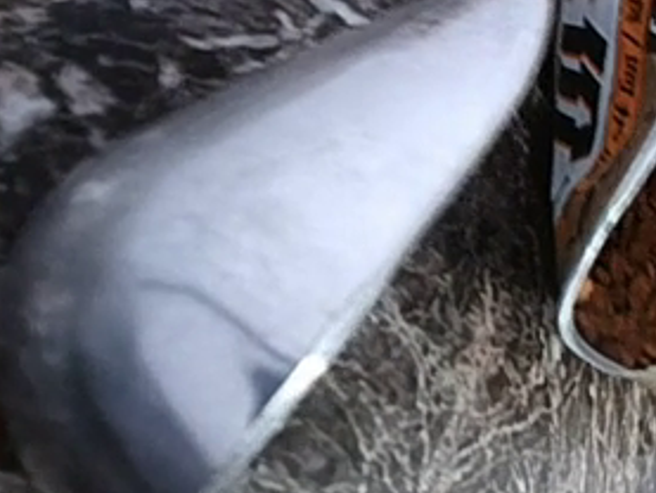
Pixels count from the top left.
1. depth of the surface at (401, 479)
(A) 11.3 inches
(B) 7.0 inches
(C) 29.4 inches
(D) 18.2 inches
B
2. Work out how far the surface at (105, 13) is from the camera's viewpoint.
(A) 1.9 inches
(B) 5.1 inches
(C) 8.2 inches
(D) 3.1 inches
B
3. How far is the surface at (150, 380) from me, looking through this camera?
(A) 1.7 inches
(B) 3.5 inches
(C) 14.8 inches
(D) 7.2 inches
B
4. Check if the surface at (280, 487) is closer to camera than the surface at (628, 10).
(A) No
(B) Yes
B
